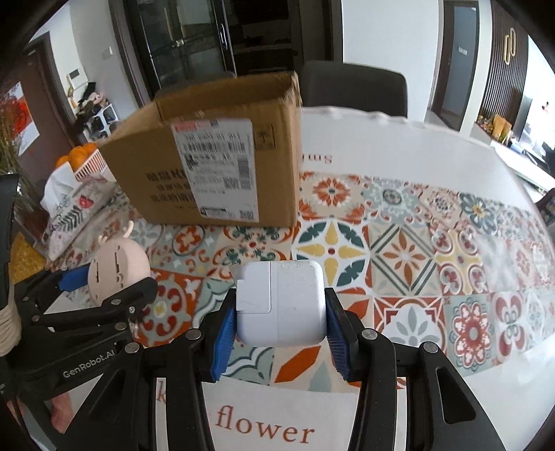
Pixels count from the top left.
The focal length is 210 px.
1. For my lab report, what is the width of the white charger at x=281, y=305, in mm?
43
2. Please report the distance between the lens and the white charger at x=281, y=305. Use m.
0.097
